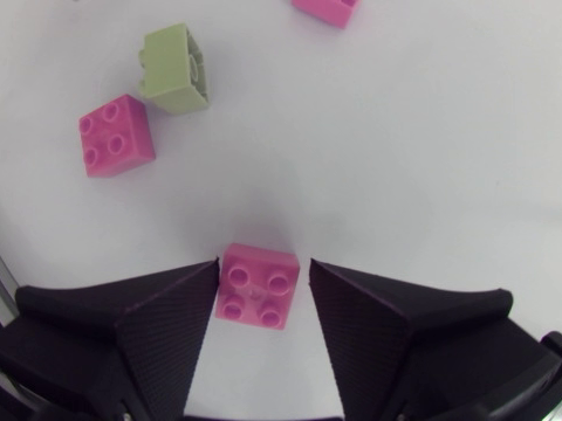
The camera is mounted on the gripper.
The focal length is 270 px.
distance from camera to the pink brick at pixel <259, 284> (centimeters) = 10.5
the spot at pixel <76, 67> z-depth (centimeters) = 11.1
camera depth of the spot at pixel <168, 268> (centimeters) = 12.4
depth order the spot at pixel <436, 215> vs the spot at pixel <68, 343> - farther = spot at pixel <436, 215>
the spot at pixel <343, 301> depth from viewpoint (centimeters) = 7.7
distance from camera to the spot at pixel <173, 156> (centimeters) = 11.9
direct distance the spot at pixel <168, 268>–the spot at pixel <68, 343> (centimeters) = 9.0
